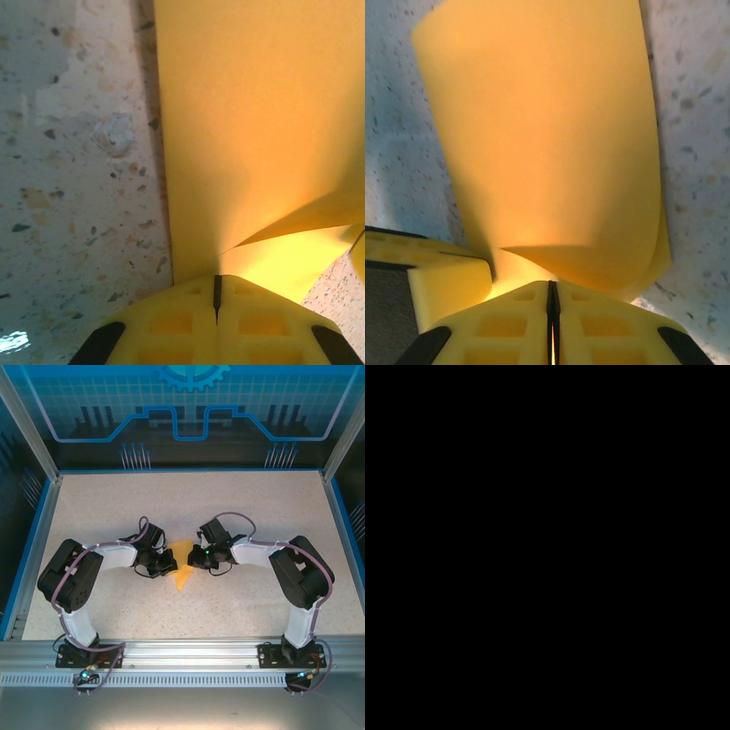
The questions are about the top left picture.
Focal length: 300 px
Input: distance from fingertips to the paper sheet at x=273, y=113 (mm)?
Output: roughly 56 millimeters
